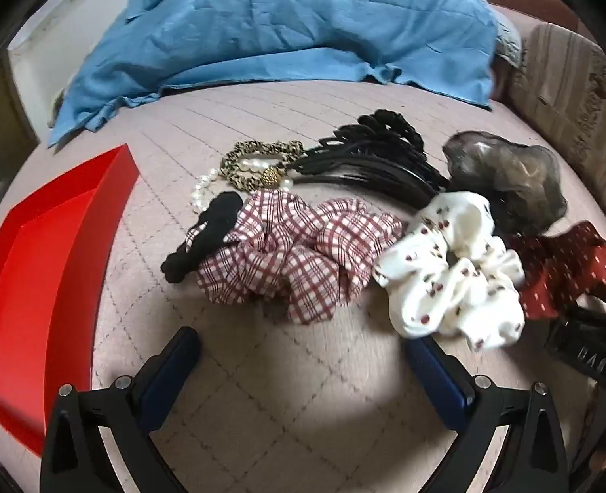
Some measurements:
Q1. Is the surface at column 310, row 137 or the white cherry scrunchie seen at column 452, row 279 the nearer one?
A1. Going with the white cherry scrunchie seen at column 452, row 279.

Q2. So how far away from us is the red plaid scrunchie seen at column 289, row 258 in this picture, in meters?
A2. 0.091 m from the camera.

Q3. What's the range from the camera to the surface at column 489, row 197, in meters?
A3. The camera is 0.101 m from the surface at column 489, row 197.

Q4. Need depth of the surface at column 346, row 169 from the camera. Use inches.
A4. Close to 6.0 in.

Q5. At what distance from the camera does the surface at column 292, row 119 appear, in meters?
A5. The camera is 0.225 m from the surface at column 292, row 119.

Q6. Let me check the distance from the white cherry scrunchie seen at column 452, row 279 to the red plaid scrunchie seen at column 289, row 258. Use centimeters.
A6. Somewhere around 6.3 cm.

